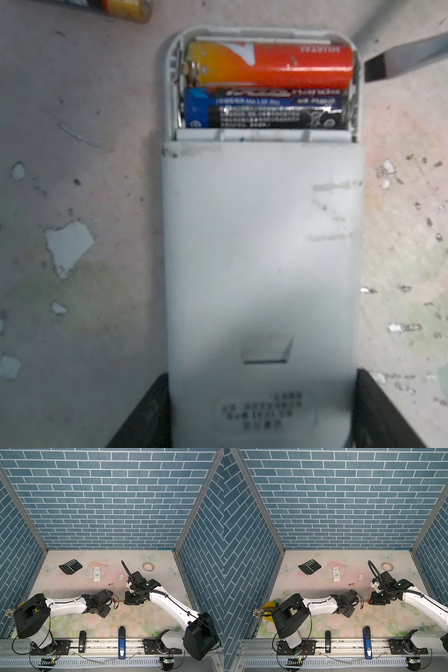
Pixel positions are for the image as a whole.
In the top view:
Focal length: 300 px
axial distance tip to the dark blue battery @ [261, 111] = 0.018m
